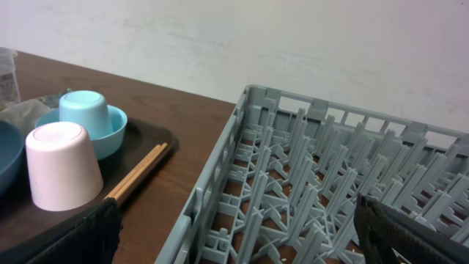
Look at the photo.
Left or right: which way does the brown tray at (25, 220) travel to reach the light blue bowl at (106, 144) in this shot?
right
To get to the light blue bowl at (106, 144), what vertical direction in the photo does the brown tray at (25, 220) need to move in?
up
